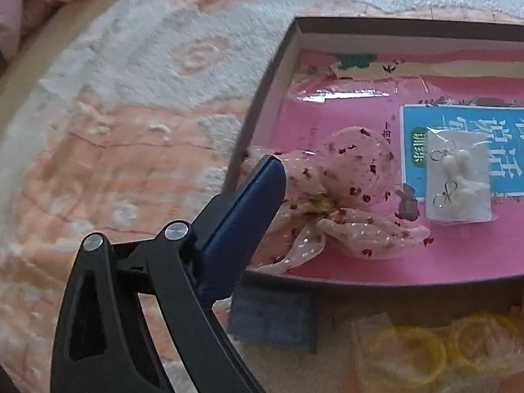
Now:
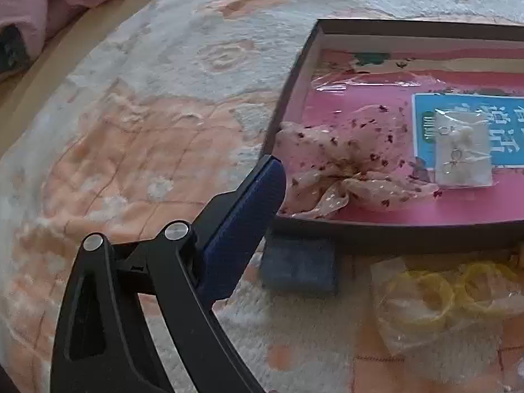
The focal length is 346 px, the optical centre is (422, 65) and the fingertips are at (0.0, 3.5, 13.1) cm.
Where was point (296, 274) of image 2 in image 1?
[268, 331]
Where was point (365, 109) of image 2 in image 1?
[344, 132]
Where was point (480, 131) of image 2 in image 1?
[478, 155]
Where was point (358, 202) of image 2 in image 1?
[336, 245]
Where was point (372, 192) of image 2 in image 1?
[352, 237]
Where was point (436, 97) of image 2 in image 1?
[427, 109]
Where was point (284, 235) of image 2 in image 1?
[254, 286]
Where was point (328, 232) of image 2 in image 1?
[301, 285]
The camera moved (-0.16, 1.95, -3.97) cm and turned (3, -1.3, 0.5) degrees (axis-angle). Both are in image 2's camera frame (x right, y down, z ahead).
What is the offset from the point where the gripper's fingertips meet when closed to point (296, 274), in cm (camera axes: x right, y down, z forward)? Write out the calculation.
Match in image 1: (268, 331)
Lens distortion: too large to triangulate
Estimated depth ≈ 14.3 cm
Right of the camera ≈ -6.4 cm
Down from the camera ≈ 10.6 cm
Offset = (right, down, depth) − fingertips = (-6.4, 10.6, 14.3) − (0.0, 3.5, 13.1) = (-6.4, 7.1, 1.2) cm
Would closing now pinch that exact spot? no
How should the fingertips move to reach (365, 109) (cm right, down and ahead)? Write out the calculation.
Match in image 1: (344, 132)
Lens distortion: small
Without the rotation = (344, 132) rotated by (-3, 1.3, -0.5) degrees = (352, 151)
Parallax in y = 151 − 109 = 42 px
Pixels from centre = 151 − 65 = 86 px
Depth = (focal length × move down − pixels from centre × move ahead) ÷ parallax = (346 × 1.95 − 86 × (-3.97)) ÷ 42 = (674.7 − (-341.42)) ÷ 42 = 1016.12 ÷ 42 = 24.2 cm
Right of the camera = (x − centre x) × depth ÷ focal length = (365 − 422) × 24.2 ÷ 346 = -4.0 cm
Down from the camera = (y − centre y) × depth ÷ focal length = (109 − 65) × 24.2 ÷ 346 = 3.1 cm
Offset = (right, down, depth) − fingertips = (-4.0, 3.1, 24.2) − (0.0, 3.5, 13.1) = (-4.0, -0.4, 11.1) cm
Would closing now pinch that exact spot? no
